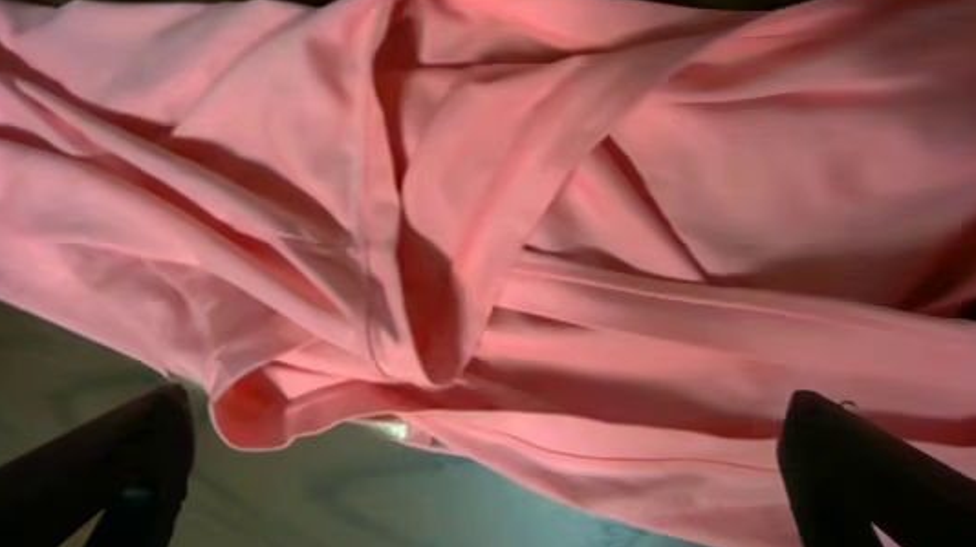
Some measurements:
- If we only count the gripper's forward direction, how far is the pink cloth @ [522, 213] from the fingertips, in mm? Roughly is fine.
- 118 millimetres
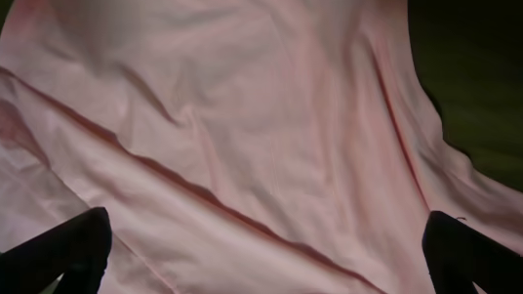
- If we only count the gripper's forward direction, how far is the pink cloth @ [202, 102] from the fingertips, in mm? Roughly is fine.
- 181 millimetres
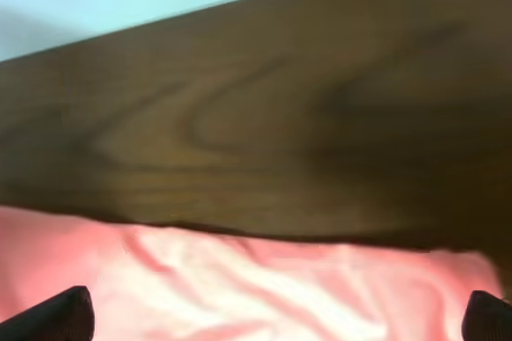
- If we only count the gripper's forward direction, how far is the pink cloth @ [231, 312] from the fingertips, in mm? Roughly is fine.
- 104 millimetres
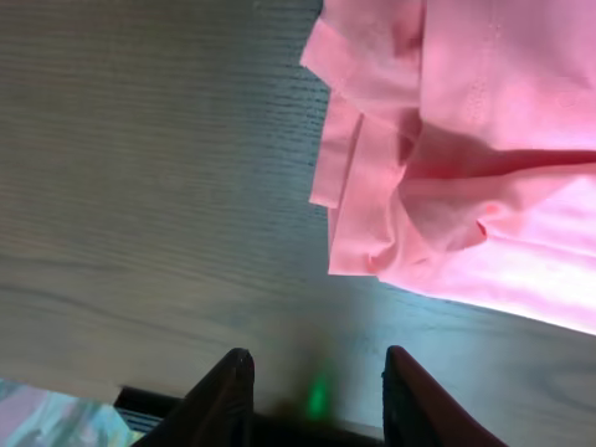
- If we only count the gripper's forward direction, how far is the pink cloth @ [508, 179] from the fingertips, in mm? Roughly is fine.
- 73 millimetres
